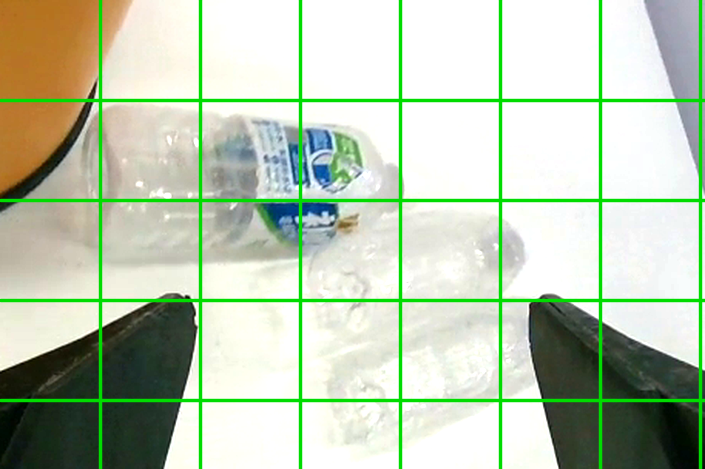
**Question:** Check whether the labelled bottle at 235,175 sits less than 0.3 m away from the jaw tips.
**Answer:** Yes

